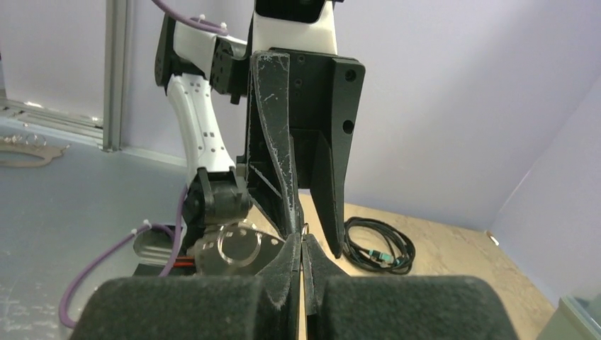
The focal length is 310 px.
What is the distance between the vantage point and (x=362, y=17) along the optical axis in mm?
621

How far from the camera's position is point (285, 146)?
0.184 m

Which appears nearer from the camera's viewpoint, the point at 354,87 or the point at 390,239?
the point at 354,87

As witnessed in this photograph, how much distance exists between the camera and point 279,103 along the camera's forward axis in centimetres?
18.8

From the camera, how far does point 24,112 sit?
70.6cm

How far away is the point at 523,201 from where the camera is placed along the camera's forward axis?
0.833 meters

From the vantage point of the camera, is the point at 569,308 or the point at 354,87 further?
the point at 569,308

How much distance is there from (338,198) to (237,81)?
0.193 m

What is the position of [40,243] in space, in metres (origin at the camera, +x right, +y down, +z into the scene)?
(-0.370, 0.097, 0.423)

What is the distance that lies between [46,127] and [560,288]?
121.5 cm

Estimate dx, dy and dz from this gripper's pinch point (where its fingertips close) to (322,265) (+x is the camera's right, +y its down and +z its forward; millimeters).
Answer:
(7, -8, -51)

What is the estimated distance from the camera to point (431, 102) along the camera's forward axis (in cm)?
72.2

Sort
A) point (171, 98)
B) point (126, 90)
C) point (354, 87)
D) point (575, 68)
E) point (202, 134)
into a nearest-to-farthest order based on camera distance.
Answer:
point (354, 87) → point (202, 134) → point (171, 98) → point (126, 90) → point (575, 68)

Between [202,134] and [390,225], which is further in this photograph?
[390,225]

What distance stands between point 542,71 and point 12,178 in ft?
3.603

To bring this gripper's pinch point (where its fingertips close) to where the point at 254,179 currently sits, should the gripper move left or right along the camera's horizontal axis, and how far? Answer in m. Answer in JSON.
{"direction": "left", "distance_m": 0.033}

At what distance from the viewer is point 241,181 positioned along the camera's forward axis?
0.458 metres

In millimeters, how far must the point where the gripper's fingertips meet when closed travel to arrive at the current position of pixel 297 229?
19

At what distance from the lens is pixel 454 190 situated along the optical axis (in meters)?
0.848

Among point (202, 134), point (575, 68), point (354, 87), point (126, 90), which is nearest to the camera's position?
point (354, 87)

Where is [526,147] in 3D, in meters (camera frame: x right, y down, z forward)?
(0.585, -0.069, 0.808)

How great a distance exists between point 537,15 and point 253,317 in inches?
34.35

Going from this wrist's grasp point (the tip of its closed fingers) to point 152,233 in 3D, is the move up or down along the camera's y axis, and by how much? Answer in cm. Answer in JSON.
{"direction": "down", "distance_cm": 6.2}

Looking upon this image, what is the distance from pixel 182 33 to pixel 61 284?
0.377 meters

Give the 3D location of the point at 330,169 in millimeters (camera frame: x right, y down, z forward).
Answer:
(15, -2, 191)

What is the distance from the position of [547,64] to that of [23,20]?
1199mm

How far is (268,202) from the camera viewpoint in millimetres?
200
